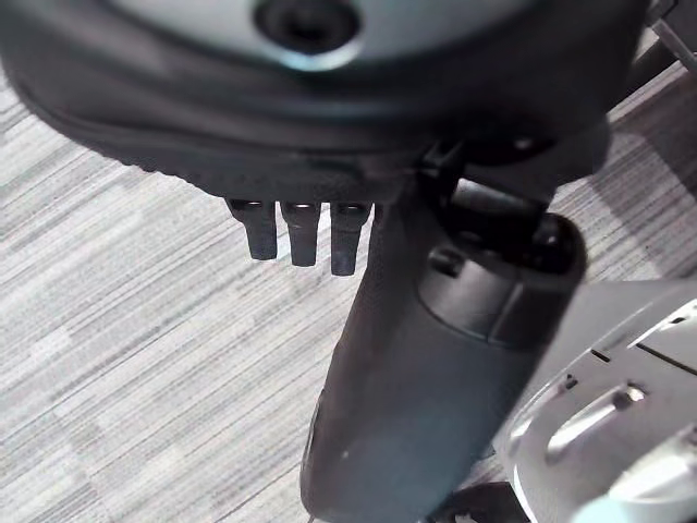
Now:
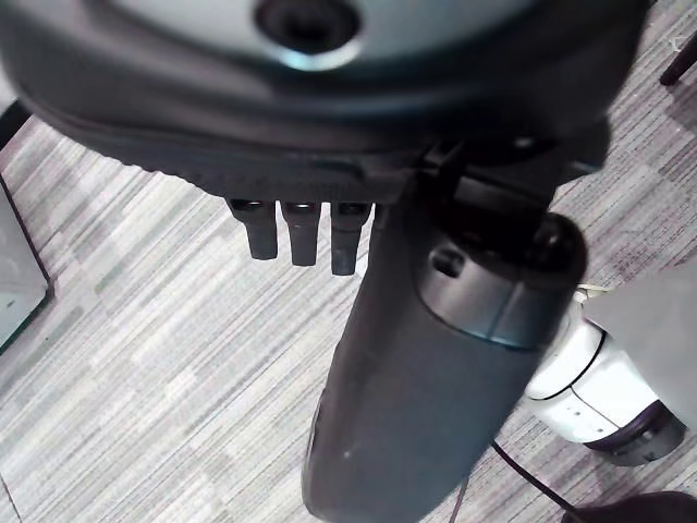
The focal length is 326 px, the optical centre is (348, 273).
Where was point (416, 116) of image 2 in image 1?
on the gripper
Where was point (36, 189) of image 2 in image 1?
hidden
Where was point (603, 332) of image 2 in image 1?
out of view
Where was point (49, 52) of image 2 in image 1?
hidden
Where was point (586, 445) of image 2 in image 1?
out of view
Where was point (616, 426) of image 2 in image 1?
out of view
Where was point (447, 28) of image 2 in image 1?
on the gripper
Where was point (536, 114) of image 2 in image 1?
on the gripper
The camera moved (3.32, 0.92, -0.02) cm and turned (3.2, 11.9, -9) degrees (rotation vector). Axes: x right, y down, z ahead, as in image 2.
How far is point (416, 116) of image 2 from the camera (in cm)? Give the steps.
In image 1: it moves with the camera, so can't triangulate
Depth by eye ≈ 4.2 cm
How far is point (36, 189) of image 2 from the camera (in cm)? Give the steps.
In image 1: hidden, so can't triangulate
Depth by eye ≈ 53.0 cm
